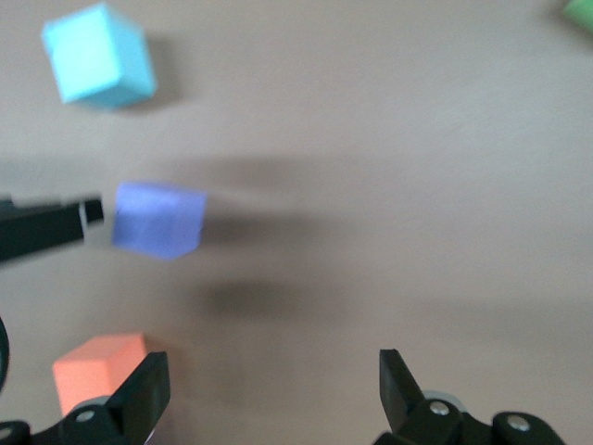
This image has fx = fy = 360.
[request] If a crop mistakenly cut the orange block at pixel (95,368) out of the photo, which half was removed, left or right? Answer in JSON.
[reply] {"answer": "left"}
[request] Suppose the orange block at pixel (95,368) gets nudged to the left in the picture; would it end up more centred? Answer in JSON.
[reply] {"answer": "no"}
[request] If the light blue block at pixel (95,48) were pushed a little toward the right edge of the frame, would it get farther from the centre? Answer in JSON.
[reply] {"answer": "no"}
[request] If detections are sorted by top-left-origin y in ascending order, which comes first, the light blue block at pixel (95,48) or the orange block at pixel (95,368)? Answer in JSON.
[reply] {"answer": "the light blue block"}
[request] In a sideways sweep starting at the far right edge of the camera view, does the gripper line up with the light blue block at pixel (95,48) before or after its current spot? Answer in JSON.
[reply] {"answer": "after"}
